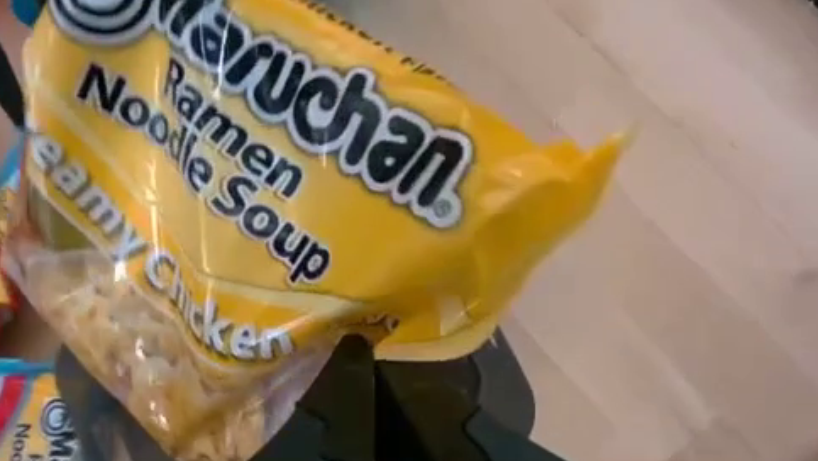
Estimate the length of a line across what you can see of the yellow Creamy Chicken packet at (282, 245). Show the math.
Real size ≈ 10.4 cm
Edges: (29, 128), (482, 338)
Size in the image = sqrt((482 - 29)^2 + (338 - 128)^2) = 499 px
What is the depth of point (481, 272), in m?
0.10
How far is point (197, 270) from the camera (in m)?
0.11
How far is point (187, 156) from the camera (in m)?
0.11
